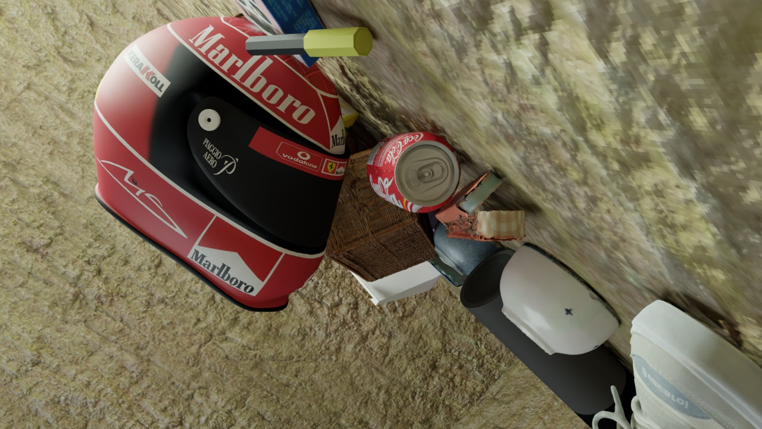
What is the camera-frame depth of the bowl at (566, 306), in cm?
51.1
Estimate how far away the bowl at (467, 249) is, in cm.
67.7
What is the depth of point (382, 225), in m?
0.644
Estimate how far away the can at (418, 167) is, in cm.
46.5
